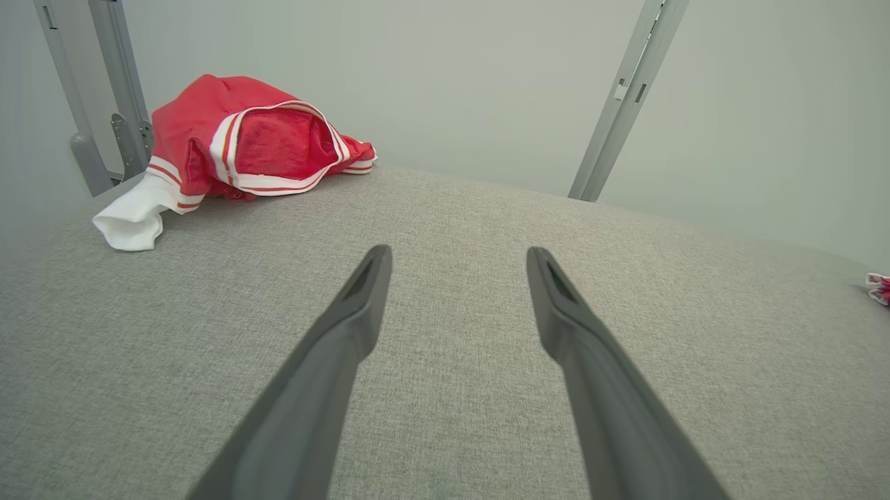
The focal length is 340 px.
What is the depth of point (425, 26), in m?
0.616
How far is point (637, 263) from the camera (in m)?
0.334
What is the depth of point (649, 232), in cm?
40.8
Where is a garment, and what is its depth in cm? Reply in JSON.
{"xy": [248, 143], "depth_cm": 30.0}
